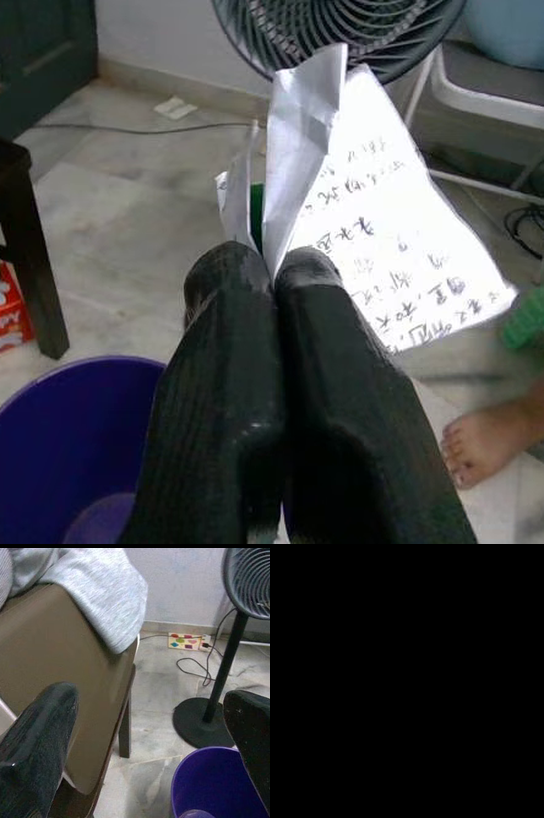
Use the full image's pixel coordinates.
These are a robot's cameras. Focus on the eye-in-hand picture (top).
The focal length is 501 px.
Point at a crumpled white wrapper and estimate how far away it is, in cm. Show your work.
Pixel: (373, 213)
Edge pixels: (272, 97), (432, 339)
Size in the image = √((432 - 272)² + (339 - 97)²) = 290 px
Real size ≈ 6.7 cm
Distance from the camera = focal length · real size / size in the image = 501 · 6.7 / 290 = 11.6 cm
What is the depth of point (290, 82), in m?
0.109
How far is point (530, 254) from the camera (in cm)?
120.6
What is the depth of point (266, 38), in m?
0.508
